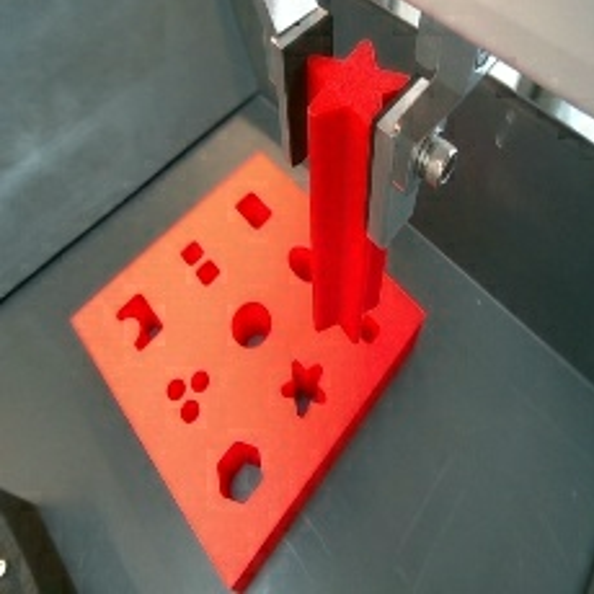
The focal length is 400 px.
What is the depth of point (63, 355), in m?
0.401
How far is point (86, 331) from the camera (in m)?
0.358
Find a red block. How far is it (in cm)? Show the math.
Position in the image: (210, 347)
Edge pixels: (138, 261), (333, 456)
Size in pixels = √((333 − 138)² + (456 − 261)²) = 276 px
Real size ≈ 23.2 cm
Depth = focal length × real size / size in pixels = 400 × 23.2 / 276 = 33.6 cm
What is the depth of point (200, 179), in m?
0.507
